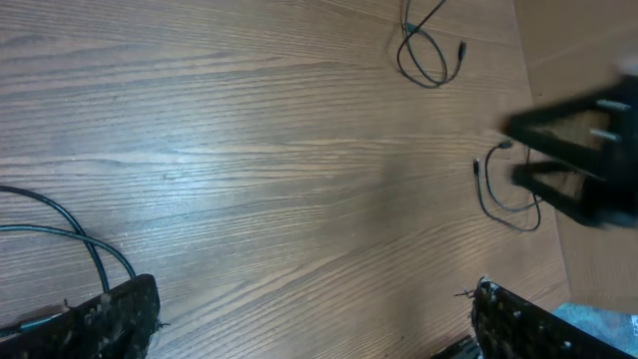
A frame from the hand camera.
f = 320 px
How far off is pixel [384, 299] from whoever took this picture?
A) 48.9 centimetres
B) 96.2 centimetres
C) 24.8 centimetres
A) 48.9 centimetres
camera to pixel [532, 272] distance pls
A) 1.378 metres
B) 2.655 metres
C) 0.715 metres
C) 0.715 metres
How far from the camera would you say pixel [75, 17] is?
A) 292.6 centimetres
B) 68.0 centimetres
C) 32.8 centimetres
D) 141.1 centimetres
C) 32.8 centimetres
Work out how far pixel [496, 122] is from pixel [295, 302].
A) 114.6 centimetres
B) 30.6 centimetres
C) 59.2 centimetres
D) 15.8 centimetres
C) 59.2 centimetres
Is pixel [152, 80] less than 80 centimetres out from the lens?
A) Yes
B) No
A) Yes
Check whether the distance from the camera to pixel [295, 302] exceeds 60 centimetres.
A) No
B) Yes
A) No
